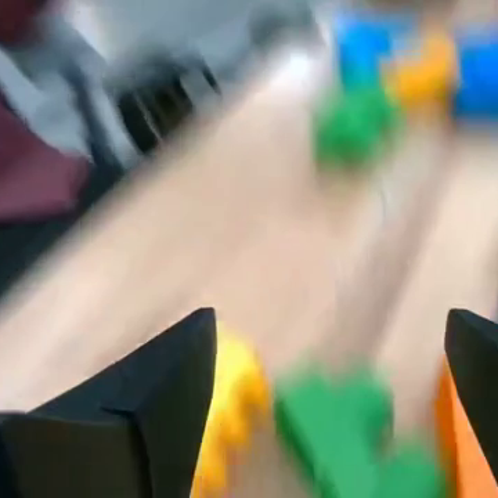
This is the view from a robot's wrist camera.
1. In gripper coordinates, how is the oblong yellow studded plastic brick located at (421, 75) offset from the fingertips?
Move 7.8 cm right, 6.1 cm up and 24.1 cm forward.
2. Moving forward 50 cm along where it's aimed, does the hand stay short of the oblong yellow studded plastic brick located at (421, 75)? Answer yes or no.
No.
